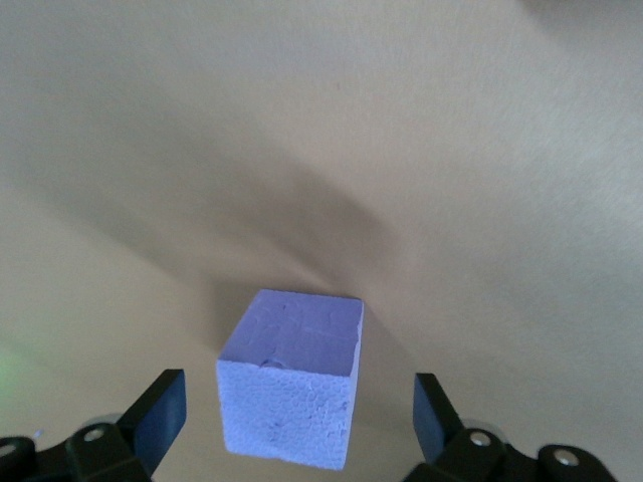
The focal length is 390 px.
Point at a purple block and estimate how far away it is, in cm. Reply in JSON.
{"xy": [288, 360], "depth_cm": 17.0}
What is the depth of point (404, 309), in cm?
21.0
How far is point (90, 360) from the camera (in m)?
0.267
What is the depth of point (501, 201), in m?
0.178
